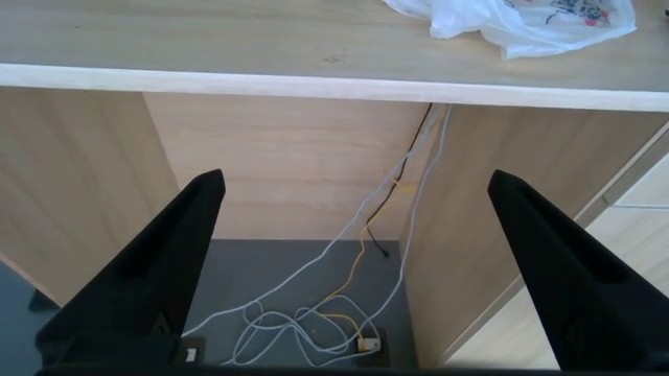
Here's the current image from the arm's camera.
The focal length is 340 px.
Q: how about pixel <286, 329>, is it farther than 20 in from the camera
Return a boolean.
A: true
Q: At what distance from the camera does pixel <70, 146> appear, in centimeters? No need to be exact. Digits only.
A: 59
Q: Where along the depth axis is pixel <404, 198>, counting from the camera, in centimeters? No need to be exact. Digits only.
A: 110
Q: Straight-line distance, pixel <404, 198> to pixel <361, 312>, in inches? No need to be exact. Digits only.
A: 15
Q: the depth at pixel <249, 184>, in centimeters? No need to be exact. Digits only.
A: 104
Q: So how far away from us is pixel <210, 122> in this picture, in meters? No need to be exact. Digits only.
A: 0.87
